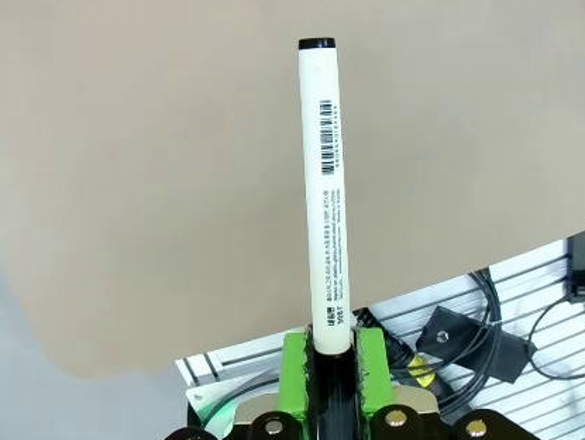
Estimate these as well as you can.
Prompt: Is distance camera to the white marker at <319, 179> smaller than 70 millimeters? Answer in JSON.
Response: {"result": false}

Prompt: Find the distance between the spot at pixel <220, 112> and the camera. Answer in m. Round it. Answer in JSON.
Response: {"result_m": 0.39}

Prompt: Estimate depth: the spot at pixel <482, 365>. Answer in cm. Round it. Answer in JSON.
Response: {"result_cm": 58}

